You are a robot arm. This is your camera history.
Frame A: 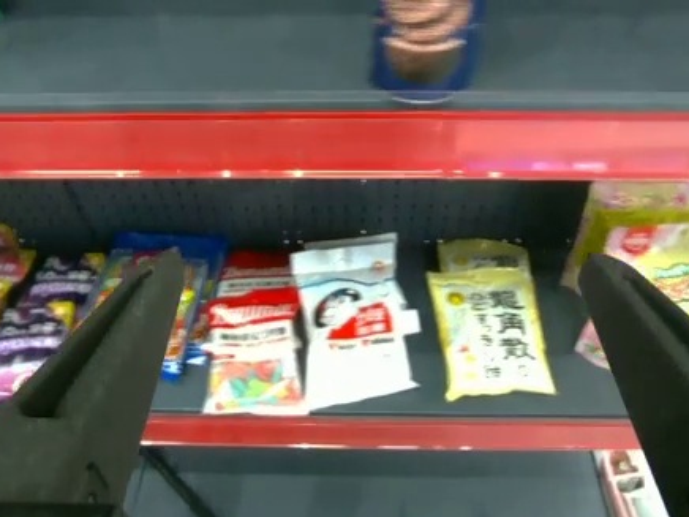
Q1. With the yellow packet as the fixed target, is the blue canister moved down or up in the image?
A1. Down.

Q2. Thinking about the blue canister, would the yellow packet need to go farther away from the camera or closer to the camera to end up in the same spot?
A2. Closer.

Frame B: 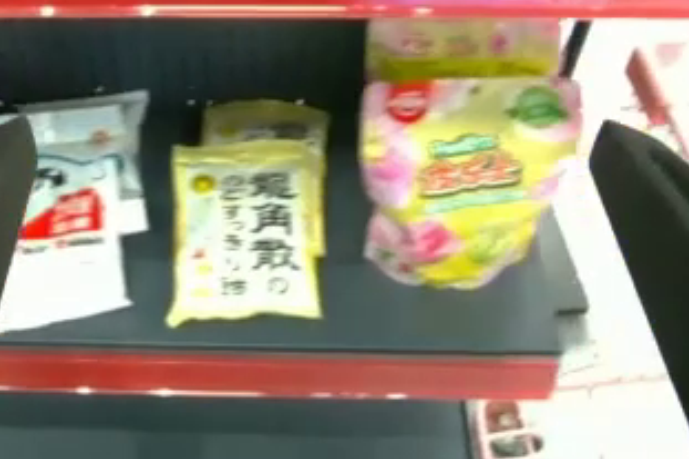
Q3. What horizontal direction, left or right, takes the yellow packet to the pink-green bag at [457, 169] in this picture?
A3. Right.

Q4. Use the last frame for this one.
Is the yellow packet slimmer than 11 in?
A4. Yep.

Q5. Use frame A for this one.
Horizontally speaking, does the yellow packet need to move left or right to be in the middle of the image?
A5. Left.

